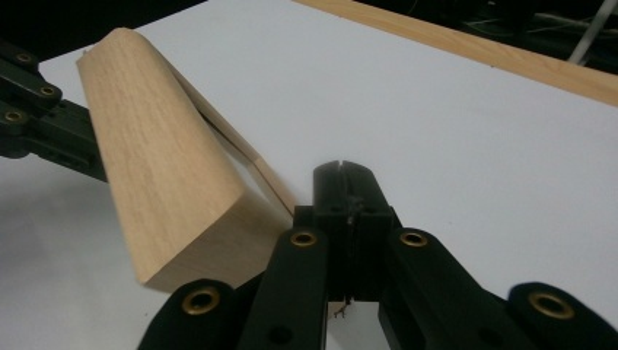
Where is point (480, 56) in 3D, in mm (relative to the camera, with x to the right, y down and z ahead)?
(204, -141, 374)

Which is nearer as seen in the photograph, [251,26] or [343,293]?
[343,293]

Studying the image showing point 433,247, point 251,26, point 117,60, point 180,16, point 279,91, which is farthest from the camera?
point 180,16

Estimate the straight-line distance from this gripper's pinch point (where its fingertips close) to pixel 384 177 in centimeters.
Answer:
12.8

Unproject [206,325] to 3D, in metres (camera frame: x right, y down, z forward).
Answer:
(-0.016, 0.024, 0.050)

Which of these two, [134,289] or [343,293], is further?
[134,289]

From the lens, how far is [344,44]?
367mm

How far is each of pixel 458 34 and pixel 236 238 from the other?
45.2cm

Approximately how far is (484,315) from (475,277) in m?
0.150

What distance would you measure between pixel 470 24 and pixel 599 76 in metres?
1.642

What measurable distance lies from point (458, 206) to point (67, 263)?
255mm

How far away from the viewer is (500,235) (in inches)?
7.68

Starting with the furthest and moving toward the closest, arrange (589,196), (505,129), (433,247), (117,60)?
(505,129) → (589,196) → (117,60) → (433,247)

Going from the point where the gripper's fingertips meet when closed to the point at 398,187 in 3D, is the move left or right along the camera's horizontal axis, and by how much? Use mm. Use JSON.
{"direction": "right", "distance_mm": 55}

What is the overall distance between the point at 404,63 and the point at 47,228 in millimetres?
341

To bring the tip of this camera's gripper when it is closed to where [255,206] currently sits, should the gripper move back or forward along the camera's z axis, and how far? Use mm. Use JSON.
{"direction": "back", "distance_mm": 46}

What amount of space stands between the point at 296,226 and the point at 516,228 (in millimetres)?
177

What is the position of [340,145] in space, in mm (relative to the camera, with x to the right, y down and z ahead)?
(26, -24, 256)

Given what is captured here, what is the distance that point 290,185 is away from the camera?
0.757 ft

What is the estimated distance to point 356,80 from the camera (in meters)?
0.316

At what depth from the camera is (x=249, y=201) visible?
0.210 feet

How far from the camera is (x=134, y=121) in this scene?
82mm

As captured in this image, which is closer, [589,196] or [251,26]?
[589,196]

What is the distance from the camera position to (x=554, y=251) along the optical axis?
7.34 inches

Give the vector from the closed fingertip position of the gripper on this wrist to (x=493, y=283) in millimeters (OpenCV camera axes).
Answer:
(94, 54, 63)

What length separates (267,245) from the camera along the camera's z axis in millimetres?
76

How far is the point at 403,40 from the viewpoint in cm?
36.7
